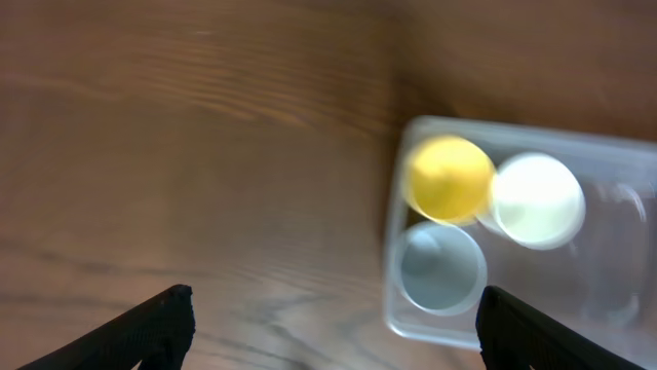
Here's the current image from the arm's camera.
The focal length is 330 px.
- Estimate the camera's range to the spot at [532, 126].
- 15.1 in.
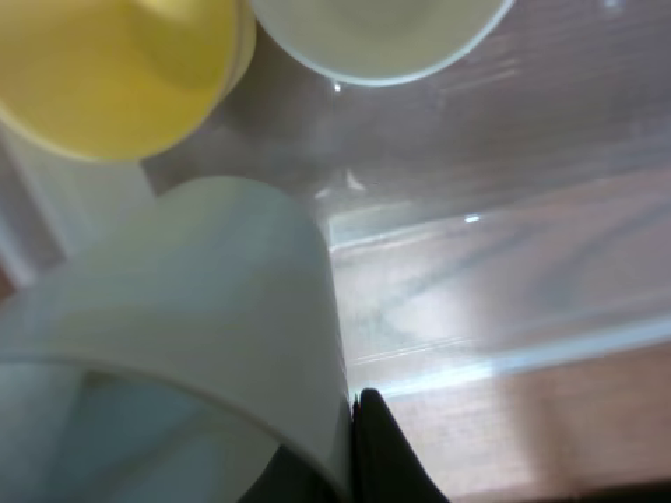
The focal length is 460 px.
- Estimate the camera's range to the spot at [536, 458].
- 11.4 in.
